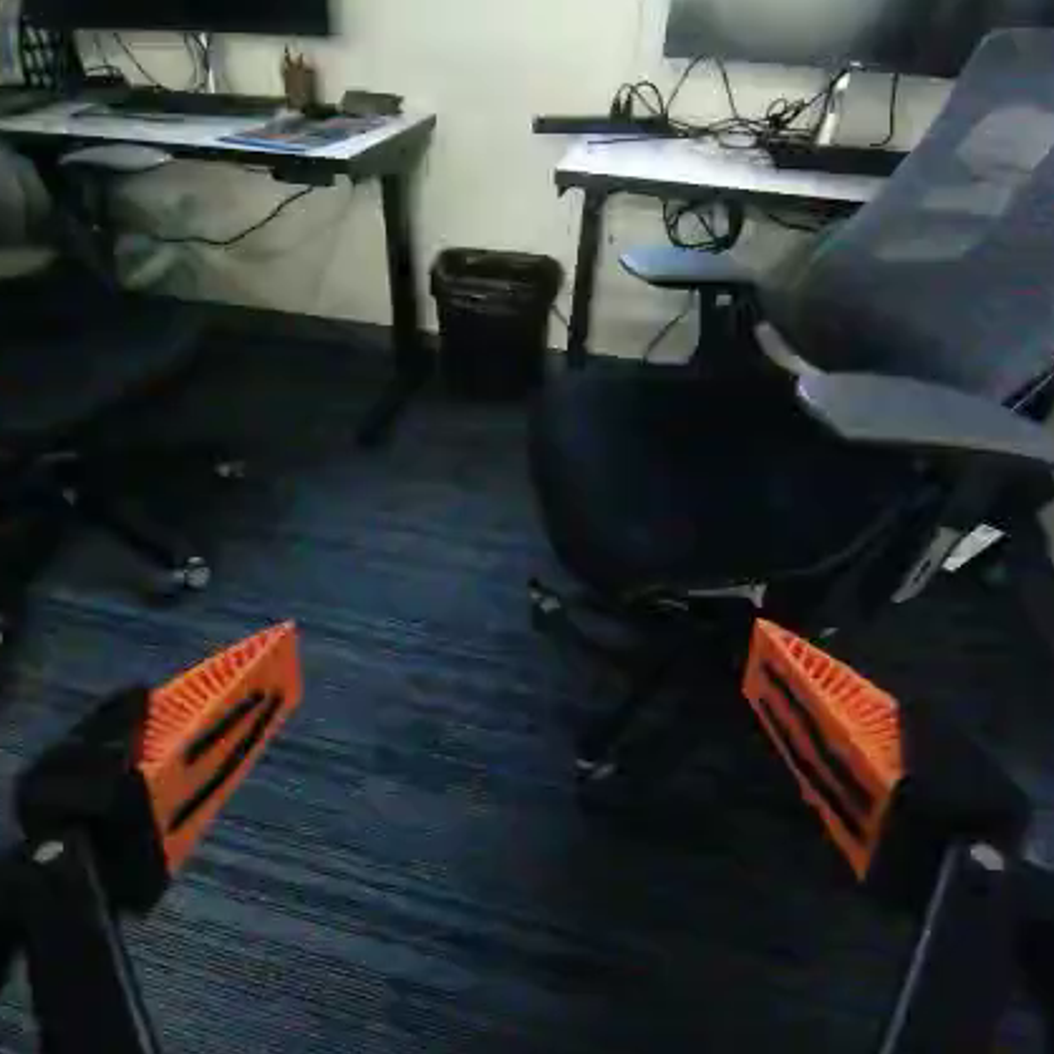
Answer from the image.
**The black bin — how wide is it in reality in cm? No need to be exact.**
33

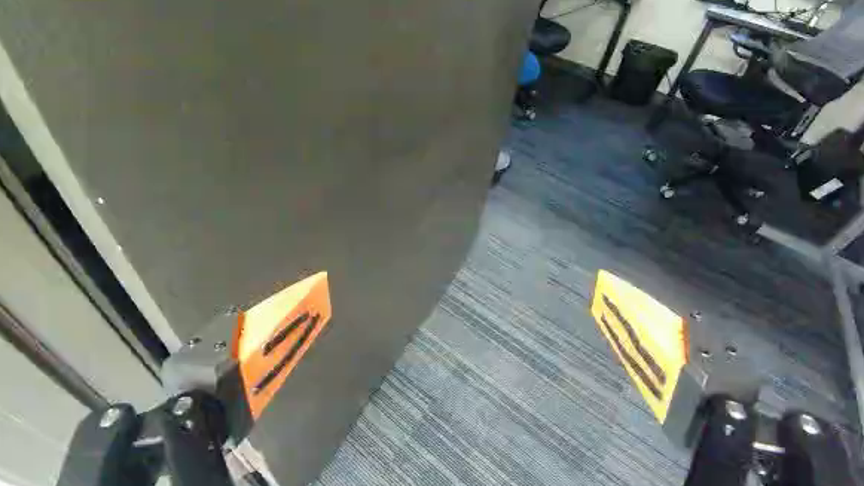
**The black trash bin — how wide is it in reality in cm? No need to be exact.**
33

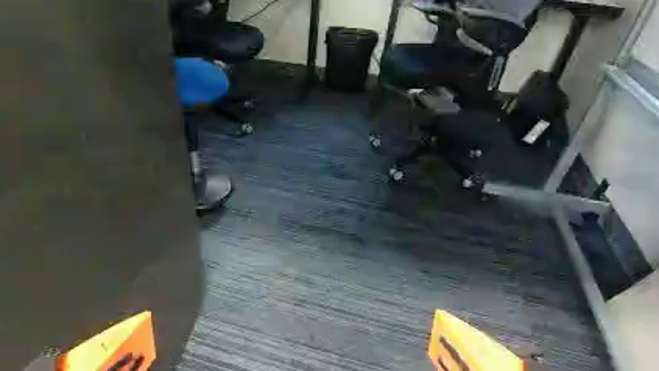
**The bin — how wide is it in reality in cm? No need to be exact.**
32

